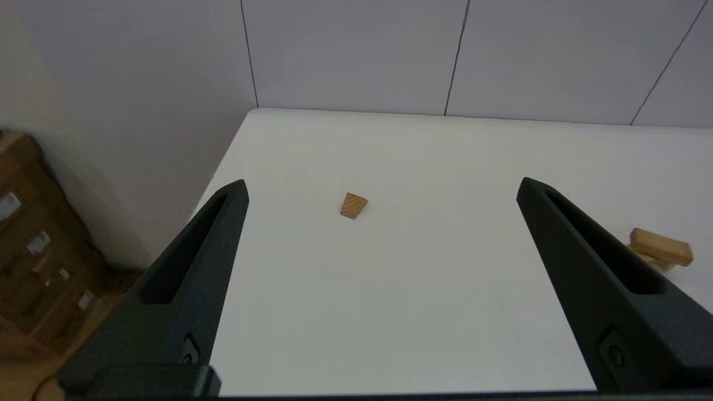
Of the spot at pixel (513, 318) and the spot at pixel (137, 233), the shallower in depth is the spot at pixel (513, 318).
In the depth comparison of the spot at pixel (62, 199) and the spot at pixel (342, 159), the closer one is the spot at pixel (342, 159).
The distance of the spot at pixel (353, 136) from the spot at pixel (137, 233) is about 76.9 centimetres.
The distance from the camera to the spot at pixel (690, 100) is 73.2 centimetres.
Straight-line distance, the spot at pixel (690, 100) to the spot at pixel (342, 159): 72.9 centimetres.
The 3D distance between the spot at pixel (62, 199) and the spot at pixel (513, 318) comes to 120.3 centimetres.
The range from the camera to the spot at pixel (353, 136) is 68.8 centimetres.
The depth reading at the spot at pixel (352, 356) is 37.2 centimetres.
